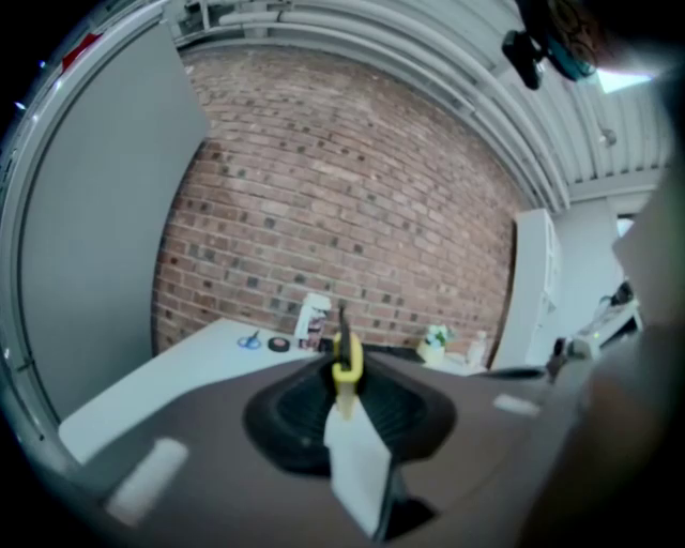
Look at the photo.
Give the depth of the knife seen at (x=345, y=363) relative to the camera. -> About 82mm
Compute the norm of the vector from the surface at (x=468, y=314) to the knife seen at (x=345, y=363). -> About 1084mm
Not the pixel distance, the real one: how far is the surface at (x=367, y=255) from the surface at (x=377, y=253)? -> About 45mm
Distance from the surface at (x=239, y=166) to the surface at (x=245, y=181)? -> About 81mm
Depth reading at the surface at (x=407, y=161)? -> About 687mm
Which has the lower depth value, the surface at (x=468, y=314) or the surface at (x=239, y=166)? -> The surface at (x=239, y=166)
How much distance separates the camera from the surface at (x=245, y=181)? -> About 522mm
